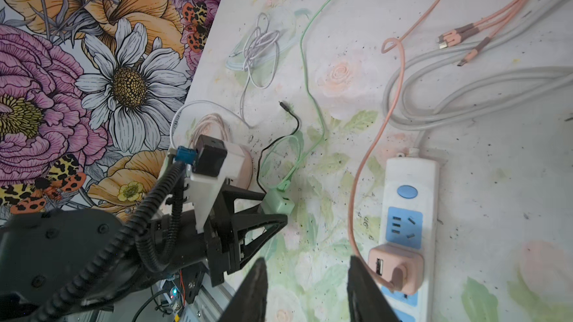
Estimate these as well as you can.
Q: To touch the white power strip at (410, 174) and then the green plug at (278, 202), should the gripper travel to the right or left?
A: left
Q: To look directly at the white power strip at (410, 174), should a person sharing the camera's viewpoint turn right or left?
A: right
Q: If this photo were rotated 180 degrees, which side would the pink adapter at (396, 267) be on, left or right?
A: left
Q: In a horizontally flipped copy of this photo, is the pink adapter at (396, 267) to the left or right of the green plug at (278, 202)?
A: left
